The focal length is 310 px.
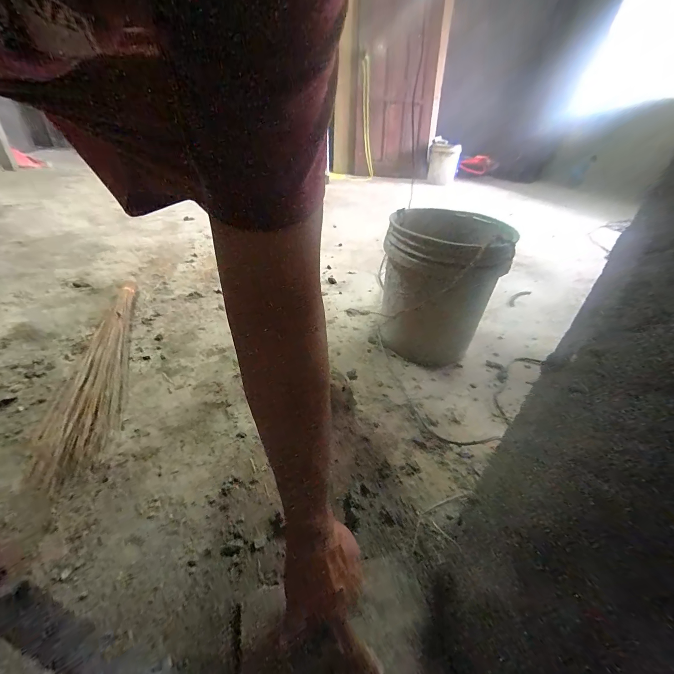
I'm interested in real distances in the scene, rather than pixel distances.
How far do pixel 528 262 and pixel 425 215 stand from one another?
3.143 ft

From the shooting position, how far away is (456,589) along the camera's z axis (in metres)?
0.404

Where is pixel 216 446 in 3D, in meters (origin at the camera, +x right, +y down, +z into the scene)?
(-0.221, 0.201, 0.573)

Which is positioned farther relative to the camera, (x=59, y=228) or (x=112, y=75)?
(x=59, y=228)

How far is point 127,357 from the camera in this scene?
29.85 inches

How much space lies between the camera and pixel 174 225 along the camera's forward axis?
1718mm

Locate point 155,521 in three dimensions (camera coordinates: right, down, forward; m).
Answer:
(-0.269, 0.274, 0.463)

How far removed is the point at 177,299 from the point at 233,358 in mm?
389

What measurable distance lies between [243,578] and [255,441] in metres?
0.216

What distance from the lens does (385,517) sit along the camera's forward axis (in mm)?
485

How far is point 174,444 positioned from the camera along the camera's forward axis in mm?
574

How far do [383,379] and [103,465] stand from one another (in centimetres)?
56.4

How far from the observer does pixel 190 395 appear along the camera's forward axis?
669 millimetres

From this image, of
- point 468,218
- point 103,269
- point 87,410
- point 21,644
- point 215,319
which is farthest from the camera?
point 103,269

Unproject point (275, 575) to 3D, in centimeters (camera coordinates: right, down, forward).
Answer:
(-8.2, 31.5, 41.4)

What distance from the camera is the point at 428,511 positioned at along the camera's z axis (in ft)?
1.624

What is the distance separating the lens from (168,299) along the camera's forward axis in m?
1.014

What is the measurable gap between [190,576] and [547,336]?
3.434 feet

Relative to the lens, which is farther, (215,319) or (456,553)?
(215,319)

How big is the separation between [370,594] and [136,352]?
725 mm

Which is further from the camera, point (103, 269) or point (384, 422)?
point (103, 269)

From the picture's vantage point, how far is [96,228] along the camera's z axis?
1.643 m

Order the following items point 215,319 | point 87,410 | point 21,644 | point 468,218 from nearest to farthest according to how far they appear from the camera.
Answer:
point 21,644 → point 87,410 → point 468,218 → point 215,319
